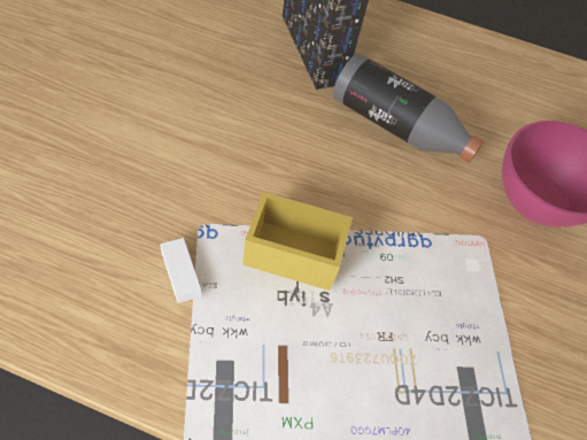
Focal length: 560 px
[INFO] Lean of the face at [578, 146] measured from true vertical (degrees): 16
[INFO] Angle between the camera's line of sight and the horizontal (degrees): 56
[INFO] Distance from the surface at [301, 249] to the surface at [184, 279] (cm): 13
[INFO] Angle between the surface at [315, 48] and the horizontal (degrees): 90
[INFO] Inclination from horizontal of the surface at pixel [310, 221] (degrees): 90
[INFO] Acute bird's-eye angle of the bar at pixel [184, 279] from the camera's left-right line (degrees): 68
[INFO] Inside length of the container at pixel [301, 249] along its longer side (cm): 8
